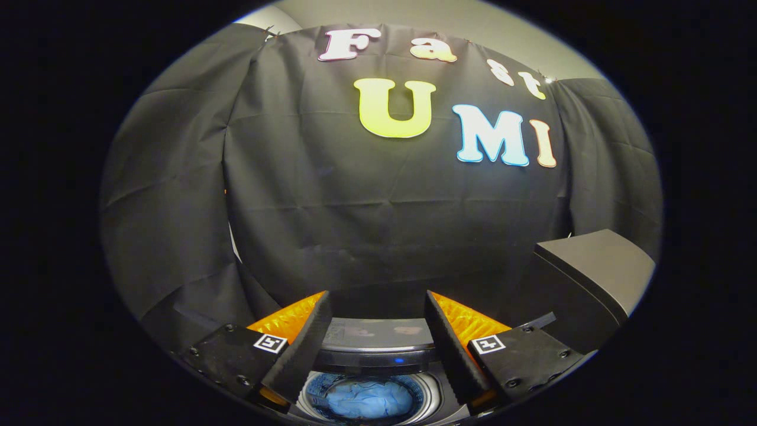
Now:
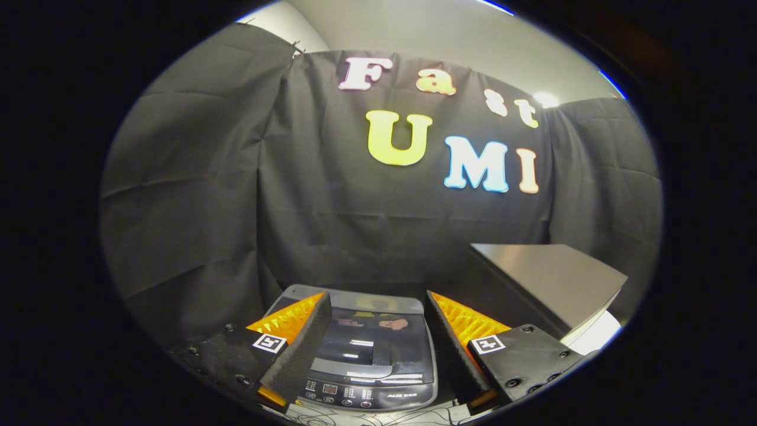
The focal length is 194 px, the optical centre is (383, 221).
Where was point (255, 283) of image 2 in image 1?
[243, 300]
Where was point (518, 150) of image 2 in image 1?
[532, 121]
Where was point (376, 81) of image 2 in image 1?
[363, 50]
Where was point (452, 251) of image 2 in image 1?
[472, 240]
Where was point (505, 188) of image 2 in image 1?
[525, 161]
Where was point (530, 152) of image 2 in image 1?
[544, 124]
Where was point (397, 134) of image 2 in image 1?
[394, 102]
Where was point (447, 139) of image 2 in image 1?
[455, 108]
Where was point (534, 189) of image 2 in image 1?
[552, 163]
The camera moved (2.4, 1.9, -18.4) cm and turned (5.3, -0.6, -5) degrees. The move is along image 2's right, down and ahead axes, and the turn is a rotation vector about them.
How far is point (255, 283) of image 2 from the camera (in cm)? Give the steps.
Match in image 1: (243, 300)
Lens distortion: too large to triangulate
Depth ~ 65.2 cm
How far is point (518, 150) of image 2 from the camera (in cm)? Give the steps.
Match in image 1: (532, 121)
Lens distortion: too large to triangulate
Depth ~ 86.1 cm
